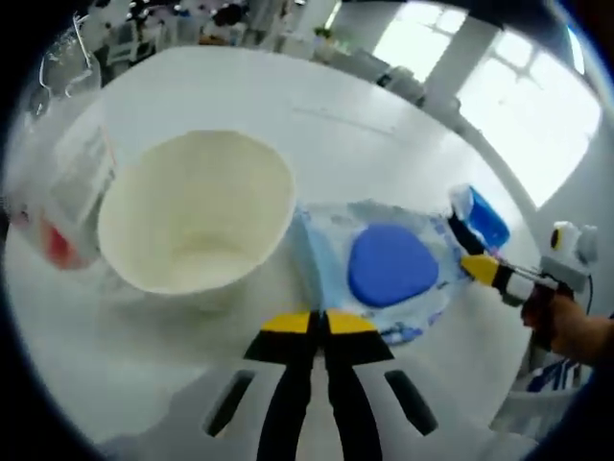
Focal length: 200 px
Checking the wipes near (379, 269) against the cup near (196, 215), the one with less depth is the cup.
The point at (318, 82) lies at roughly 44.5 centimetres from the camera.
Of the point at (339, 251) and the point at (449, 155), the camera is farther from the point at (449, 155).
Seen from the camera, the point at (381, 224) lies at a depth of 18.4 centimetres.
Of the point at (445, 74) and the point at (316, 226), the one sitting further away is the point at (445, 74).
